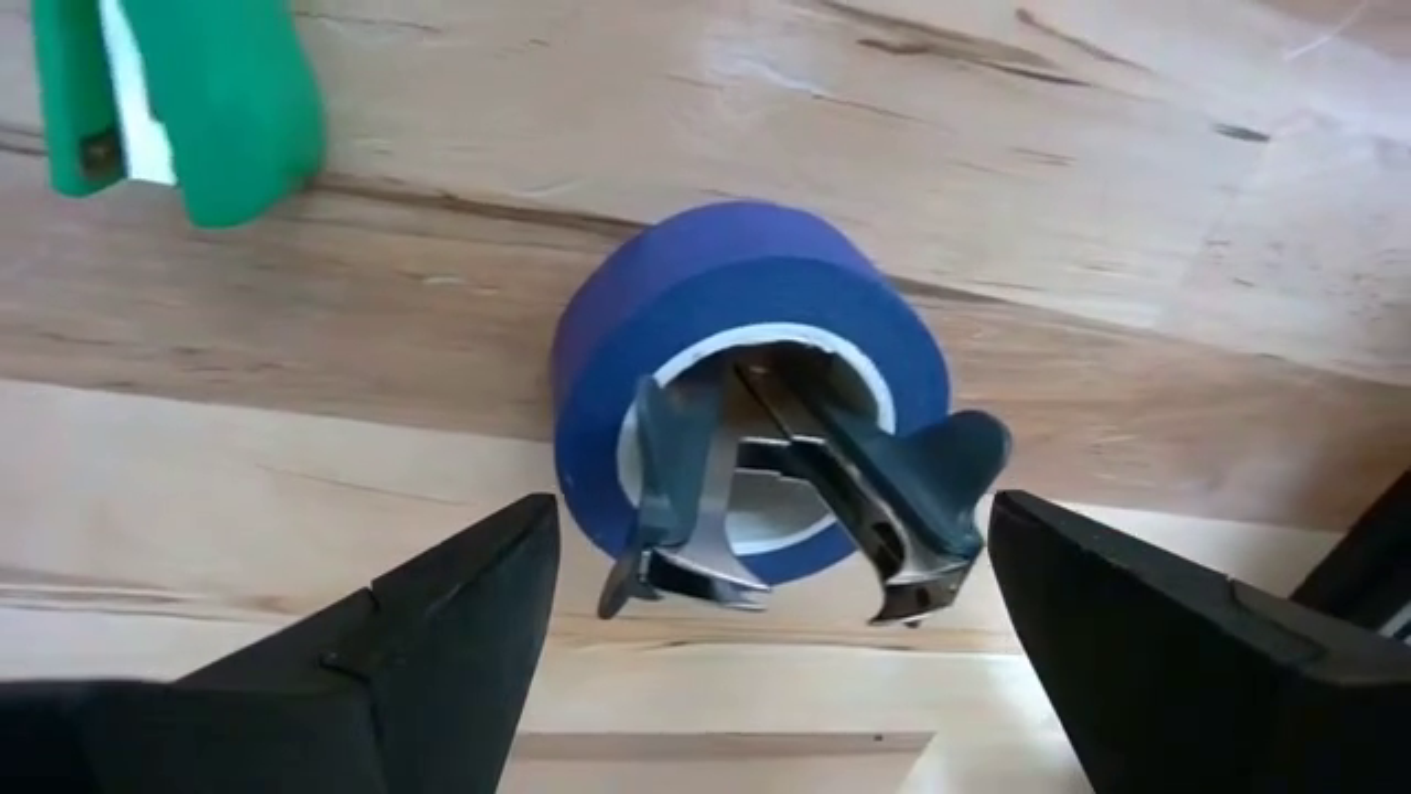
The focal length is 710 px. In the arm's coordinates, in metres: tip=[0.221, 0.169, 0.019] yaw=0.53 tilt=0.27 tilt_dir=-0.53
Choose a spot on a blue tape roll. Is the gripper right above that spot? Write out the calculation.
Blue tape roll: pixel (741, 263)
Going straight down, the gripper lands at: (756, 402)
Offset right in the image ≈ -0.006 m
Offset up in the image ≈ 0.037 m
Image right, in the arm's axes = (cos(yaw), sin(yaw)) = (cos(0.53), sin(0.53)) = (0.863, 0.506)
Image up, in the arm's axes = (-sin(yaw), cos(yaw)) = (-0.506, 0.863)
Move = offset right · image right + offset up · image up = -0.006 · (0.863, 0.506) + 0.037 · (-0.506, 0.863) = (-0.024, 0.029) m
New position = tip + move = (0.221, 0.169) + (-0.024, 0.029) = (0.197, 0.198) m
Distance to move = √((-0.024)² + 0.029²) = 0.038 m
Lined up (within 0.02 m)? 0.038 ≥ 0.02, so no
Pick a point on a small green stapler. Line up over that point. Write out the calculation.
Small green stapler: pixel (184, 106)
Going straight down, the gripper lands at: (756, 402)
Offset right in the image ≈ -0.070 m
Offset up in the image ≈ 0.059 m
Image right, in the arm's axes = (cos(yaw), sin(yaw)) = (cos(0.53), sin(0.53)) = (0.863, 0.506)
Image up, in the arm's axes = (-sin(yaw), cos(yaw)) = (-0.506, 0.863)
Move = offset right · image right + offset up · image up = -0.070 · (0.863, 0.506) + 0.059 · (-0.506, 0.863) = (-0.090, 0.015) m
New position = tip + move = (0.221, 0.169) + (-0.090, 0.015) = (0.131, 0.184) m
Distance to move = √((-0.090)² + 0.015²) = 0.091 m
Lined up before the move (within 0.02 m)? 0.091 ≥ 0.02, so no
